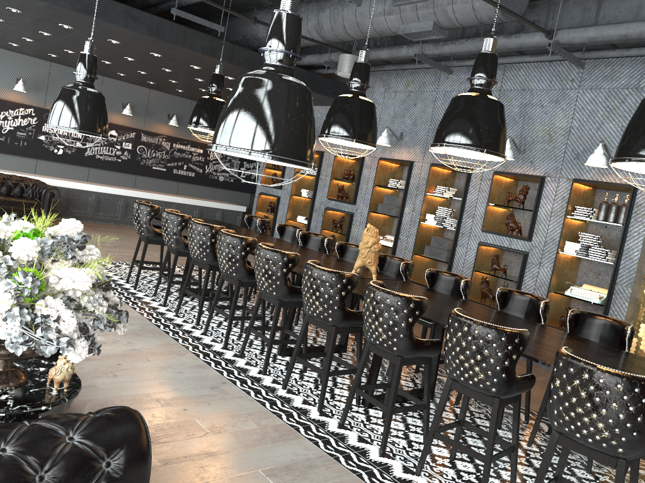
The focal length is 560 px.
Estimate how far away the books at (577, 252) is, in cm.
677.5
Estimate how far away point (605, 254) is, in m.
6.605
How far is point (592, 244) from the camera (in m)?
6.714
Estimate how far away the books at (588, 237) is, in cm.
673.1
